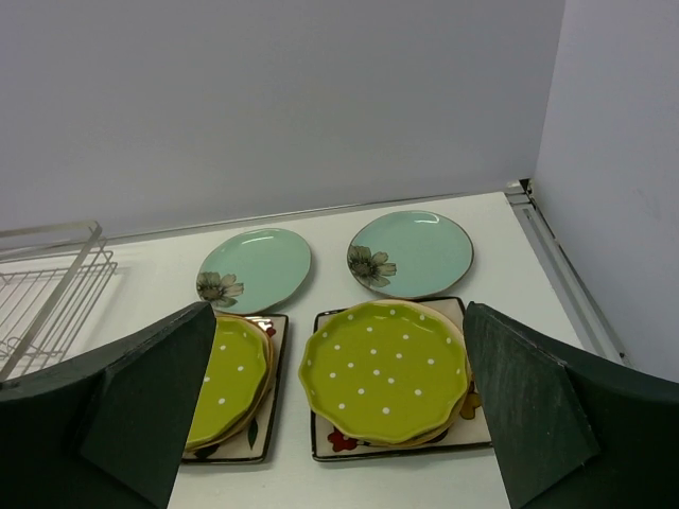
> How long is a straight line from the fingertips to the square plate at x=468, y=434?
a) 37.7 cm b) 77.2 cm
a
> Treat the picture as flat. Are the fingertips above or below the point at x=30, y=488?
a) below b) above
b
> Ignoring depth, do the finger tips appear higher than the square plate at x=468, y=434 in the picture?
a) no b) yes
b
